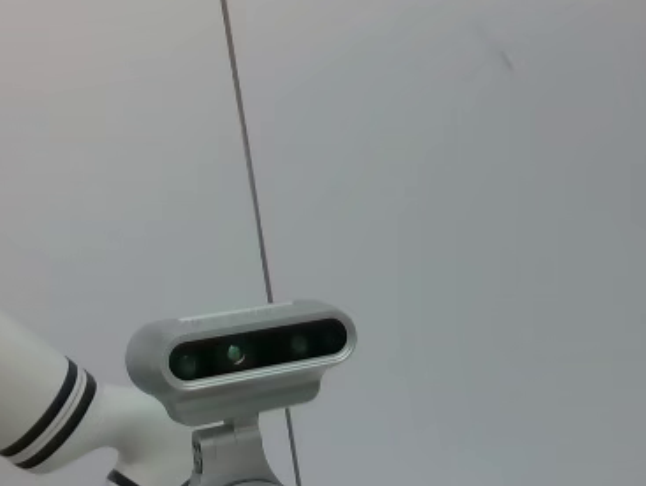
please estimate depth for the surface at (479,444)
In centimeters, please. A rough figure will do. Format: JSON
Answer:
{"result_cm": 93}
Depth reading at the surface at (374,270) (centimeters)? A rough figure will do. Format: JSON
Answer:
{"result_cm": 92}
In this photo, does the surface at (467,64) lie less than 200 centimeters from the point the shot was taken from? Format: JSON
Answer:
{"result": true}
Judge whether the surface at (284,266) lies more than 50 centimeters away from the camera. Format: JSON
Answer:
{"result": true}
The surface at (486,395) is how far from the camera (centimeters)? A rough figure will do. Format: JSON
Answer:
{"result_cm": 93}
